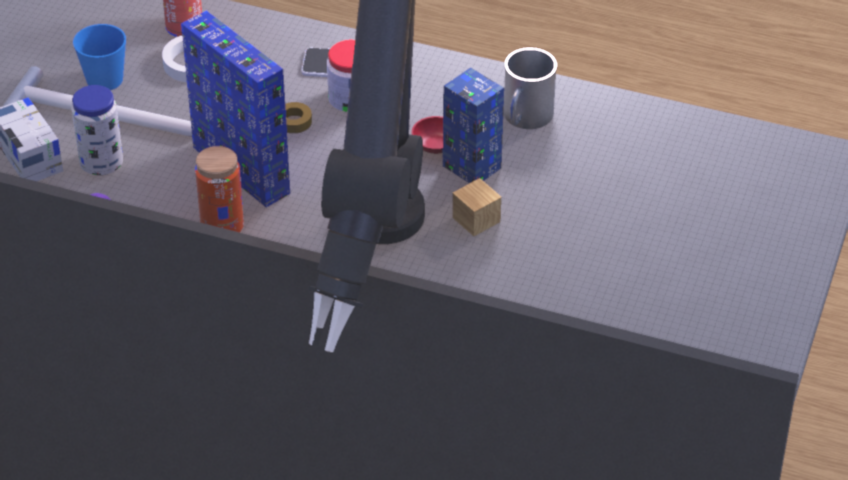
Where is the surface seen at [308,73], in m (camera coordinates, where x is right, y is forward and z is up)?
(-0.200, 3.760, 0.288)

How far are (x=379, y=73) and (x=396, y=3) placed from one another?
112mm

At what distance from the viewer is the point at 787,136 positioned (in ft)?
11.988

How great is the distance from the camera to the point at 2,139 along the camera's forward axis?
11.779ft

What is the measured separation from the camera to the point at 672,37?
4.885 meters

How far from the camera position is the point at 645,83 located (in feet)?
15.652

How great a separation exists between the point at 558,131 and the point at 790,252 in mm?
459

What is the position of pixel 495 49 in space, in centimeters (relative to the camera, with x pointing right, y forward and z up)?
(15.9, 485.4, 42.5)

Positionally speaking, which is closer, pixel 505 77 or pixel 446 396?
pixel 446 396

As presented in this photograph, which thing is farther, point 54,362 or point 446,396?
point 54,362

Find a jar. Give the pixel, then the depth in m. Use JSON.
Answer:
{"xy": [97, 130], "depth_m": 3.508}

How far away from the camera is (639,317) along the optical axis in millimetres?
3353

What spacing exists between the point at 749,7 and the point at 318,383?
1955 millimetres

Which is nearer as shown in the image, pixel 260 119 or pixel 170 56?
pixel 260 119

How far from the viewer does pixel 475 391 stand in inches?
129.47

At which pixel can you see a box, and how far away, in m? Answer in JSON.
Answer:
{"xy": [472, 126], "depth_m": 3.478}

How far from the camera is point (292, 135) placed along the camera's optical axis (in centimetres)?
365.5

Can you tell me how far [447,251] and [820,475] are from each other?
3.137 feet

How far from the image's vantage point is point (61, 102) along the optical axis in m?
3.685
